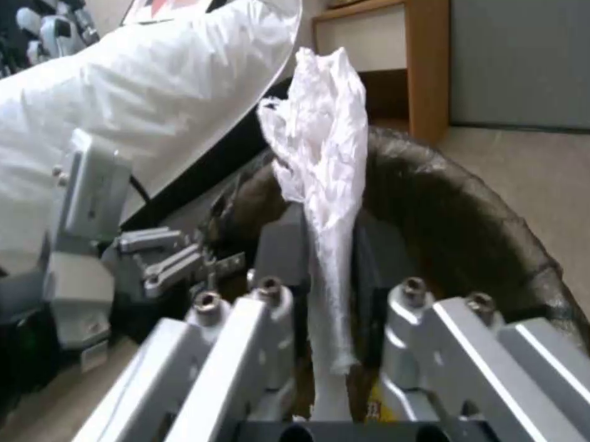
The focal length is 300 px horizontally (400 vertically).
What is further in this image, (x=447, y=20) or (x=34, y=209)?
(x=447, y=20)

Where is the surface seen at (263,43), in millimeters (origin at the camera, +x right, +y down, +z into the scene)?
(-103, -418, 955)

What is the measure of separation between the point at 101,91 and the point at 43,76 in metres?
0.109

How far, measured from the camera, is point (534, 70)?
1007 millimetres

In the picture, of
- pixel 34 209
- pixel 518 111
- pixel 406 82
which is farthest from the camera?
pixel 406 82

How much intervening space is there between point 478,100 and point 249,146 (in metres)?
0.874

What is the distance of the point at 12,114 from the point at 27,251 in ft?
0.721

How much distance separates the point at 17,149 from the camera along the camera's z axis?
63.5 cm

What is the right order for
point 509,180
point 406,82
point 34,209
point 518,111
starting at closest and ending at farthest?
point 34,209 → point 509,180 → point 518,111 → point 406,82

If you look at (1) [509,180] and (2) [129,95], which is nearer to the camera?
(2) [129,95]

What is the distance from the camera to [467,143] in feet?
3.667

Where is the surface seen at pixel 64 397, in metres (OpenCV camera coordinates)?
(-0.548, 0.315, 0.721)

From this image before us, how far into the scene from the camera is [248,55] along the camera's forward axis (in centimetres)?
93.0

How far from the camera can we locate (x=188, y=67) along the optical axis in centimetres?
81.4

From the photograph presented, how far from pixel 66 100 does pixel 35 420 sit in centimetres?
54.7

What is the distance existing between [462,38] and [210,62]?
2.953 ft

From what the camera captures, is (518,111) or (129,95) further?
(518,111)

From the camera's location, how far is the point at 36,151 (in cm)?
65.2

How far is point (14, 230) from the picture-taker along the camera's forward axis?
2.119 ft

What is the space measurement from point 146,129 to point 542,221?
1.015 metres

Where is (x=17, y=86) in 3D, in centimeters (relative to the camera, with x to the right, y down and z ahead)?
(-57.9, -21.0, 63.6)

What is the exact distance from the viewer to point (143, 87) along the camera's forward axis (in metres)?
0.749

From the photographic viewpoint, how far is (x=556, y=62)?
0.961 metres
